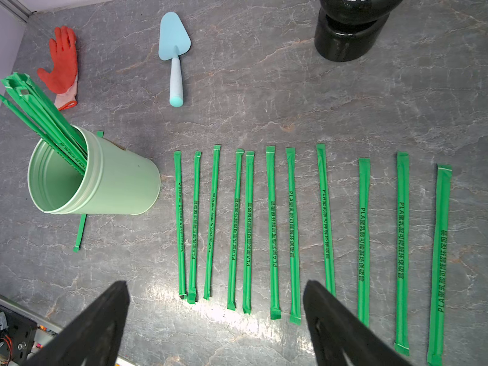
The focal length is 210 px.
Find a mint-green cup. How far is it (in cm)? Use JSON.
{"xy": [117, 187], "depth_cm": 29.9}
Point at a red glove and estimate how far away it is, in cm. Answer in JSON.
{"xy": [58, 79], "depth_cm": 51.4}
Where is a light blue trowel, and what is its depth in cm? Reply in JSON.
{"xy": [174, 43], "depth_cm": 42.3}
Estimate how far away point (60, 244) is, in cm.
43.1
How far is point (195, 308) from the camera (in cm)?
32.8
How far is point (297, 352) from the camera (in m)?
0.279
